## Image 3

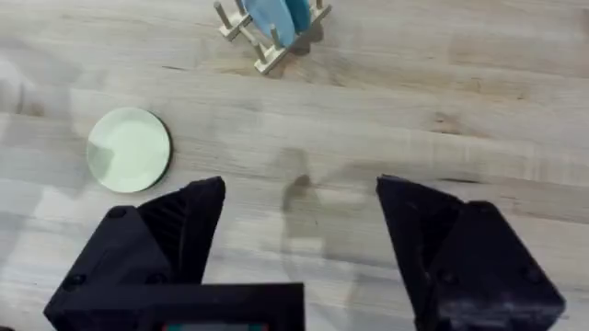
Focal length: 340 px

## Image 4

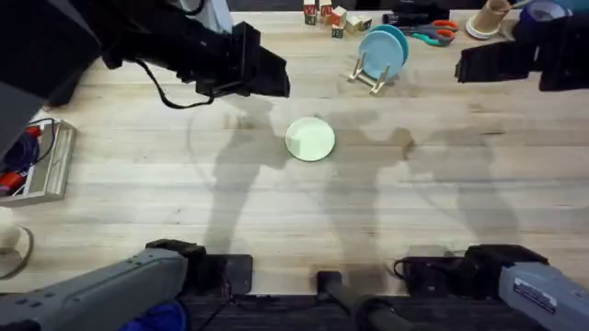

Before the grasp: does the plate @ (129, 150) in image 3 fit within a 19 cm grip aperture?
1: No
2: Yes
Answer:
2
